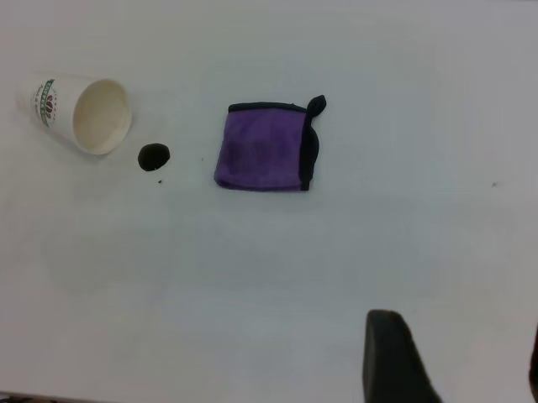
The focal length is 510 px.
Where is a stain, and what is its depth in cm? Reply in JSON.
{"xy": [154, 155], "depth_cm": 61.2}
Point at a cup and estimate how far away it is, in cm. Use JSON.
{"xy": [85, 109], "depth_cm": 58.8}
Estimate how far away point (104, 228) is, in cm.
56.2
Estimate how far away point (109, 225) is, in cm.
56.4
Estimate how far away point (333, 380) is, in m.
0.460
